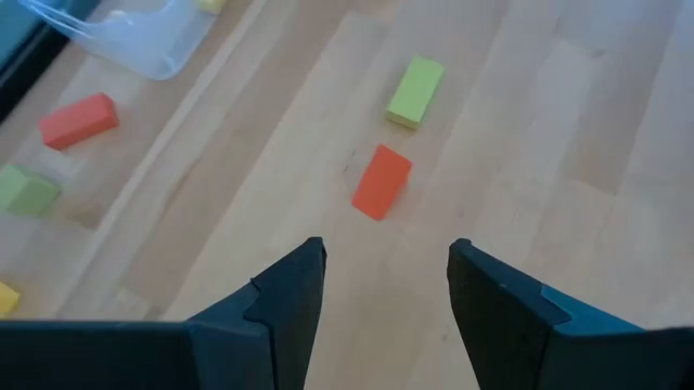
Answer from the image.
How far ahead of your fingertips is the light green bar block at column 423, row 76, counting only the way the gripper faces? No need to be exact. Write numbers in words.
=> Nine inches
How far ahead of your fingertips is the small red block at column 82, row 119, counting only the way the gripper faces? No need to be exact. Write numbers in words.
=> Nine inches
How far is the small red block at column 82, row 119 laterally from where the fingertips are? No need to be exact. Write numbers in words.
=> Left by ten inches
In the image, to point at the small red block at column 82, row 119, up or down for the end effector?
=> Up
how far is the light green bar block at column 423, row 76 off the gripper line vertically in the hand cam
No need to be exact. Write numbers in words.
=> Up by two inches
